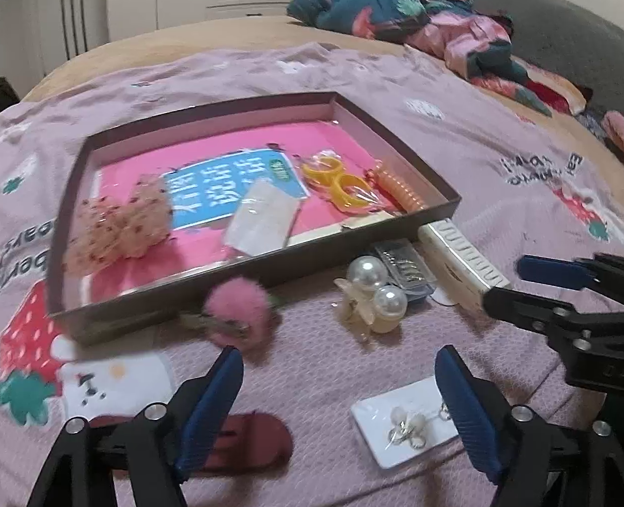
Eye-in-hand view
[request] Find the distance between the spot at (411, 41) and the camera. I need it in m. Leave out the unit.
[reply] 0.907
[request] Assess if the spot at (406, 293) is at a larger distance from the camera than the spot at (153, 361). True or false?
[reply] True.
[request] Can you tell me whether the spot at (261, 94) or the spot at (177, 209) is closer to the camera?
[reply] spot at (177, 209)
